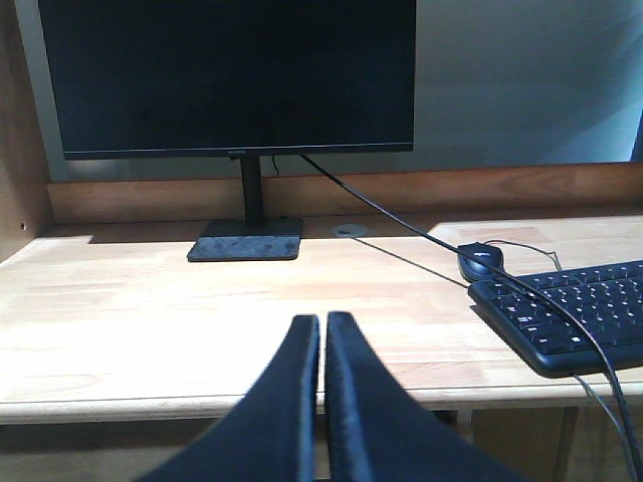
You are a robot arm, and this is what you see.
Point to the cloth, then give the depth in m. Can't see any cloth
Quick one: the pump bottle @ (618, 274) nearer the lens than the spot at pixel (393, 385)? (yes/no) Not found
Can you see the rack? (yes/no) No
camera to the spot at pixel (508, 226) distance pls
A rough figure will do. 0.87 m
